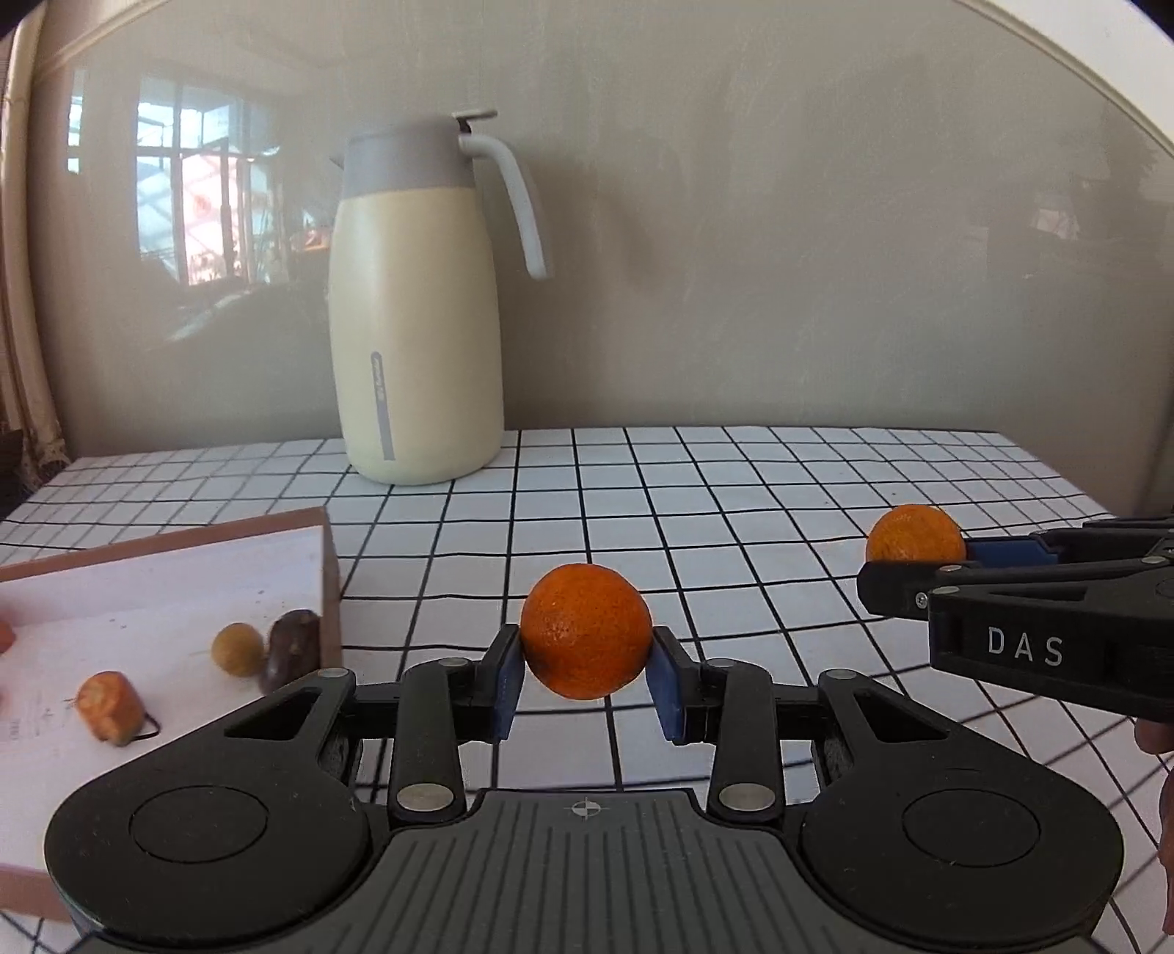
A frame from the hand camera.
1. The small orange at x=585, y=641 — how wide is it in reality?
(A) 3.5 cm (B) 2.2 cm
(A)
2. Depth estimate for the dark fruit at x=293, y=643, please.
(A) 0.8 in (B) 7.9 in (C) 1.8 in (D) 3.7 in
(B)
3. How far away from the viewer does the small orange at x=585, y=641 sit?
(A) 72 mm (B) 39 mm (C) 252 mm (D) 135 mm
(D)
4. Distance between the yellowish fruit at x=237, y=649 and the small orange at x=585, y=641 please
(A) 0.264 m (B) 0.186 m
(B)
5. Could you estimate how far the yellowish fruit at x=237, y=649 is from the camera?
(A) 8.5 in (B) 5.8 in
(A)
